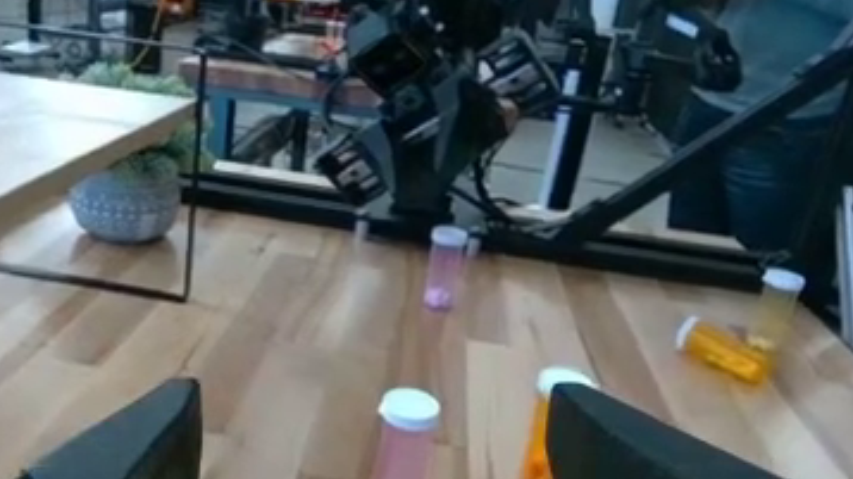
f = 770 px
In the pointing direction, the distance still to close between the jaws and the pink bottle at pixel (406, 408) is 210 mm.
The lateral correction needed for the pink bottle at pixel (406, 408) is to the right.
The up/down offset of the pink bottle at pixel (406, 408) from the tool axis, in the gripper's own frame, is 114 mm down.
